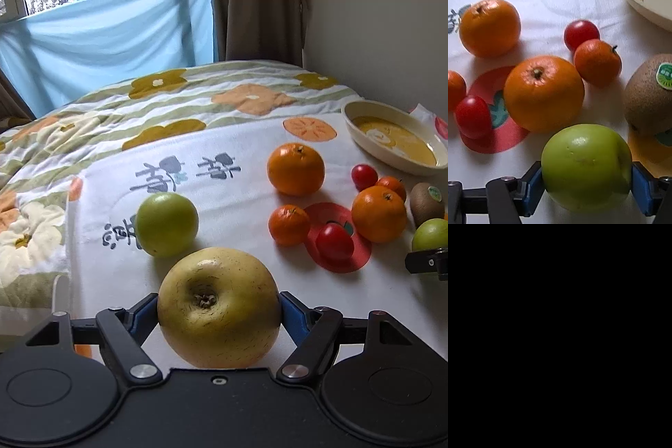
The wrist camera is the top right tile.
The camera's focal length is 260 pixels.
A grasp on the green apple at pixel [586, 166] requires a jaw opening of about four centimetres.
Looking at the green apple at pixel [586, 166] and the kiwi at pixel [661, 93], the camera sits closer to the green apple.
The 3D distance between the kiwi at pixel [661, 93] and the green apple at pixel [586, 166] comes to eight centimetres.
